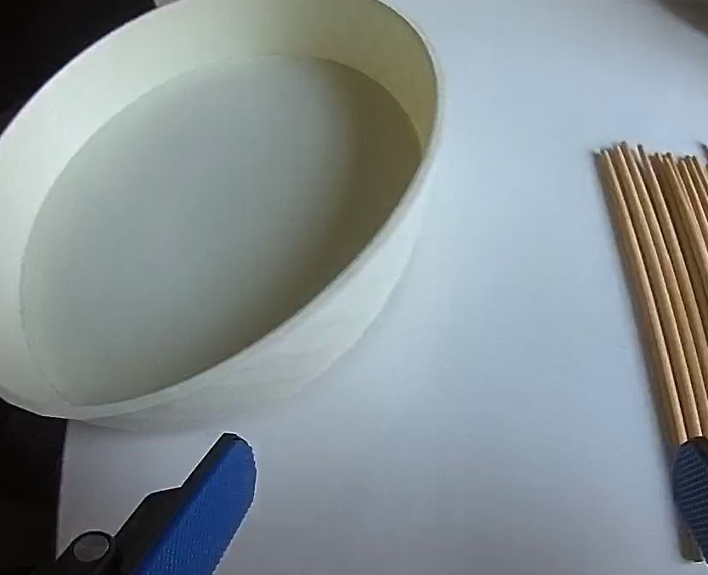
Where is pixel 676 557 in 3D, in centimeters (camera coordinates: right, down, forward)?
(13.5, 12.1, 17.4)

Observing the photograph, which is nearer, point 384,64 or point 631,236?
point 631,236

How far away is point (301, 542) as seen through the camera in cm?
21.1

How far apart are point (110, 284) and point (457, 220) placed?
197 millimetres

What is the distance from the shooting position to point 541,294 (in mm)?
250

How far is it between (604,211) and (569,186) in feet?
0.085

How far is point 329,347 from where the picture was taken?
21.1cm

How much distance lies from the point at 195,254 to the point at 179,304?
0.029 metres

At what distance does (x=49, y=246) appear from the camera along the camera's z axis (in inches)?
11.63

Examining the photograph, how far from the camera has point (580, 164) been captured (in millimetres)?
288

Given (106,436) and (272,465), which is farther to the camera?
(106,436)

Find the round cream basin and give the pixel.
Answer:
(414, 245)

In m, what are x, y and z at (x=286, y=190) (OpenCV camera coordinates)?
(-0.037, -0.052, 0.278)

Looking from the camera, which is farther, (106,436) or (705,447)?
(106,436)

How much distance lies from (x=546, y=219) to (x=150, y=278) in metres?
0.217

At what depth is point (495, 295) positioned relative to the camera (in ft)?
0.834

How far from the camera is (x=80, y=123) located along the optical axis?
1.089 ft

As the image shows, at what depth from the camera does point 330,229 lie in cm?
26.0
